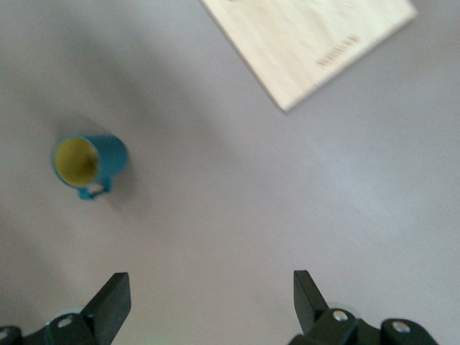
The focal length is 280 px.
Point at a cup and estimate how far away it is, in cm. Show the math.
Pixel: (85, 161)
Endpoints: (52, 167), (124, 167)
Apparent span = 124 − 52 = 72 px
Actual span ≈ 11.3 cm
Depth = focal length × actual span / apparent span = 280 × 11.3 / 72 = 43.9 cm
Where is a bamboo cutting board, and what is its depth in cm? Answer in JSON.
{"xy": [296, 43], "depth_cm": 43.3}
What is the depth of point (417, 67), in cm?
43.3
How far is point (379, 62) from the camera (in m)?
0.438
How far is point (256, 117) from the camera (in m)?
0.474
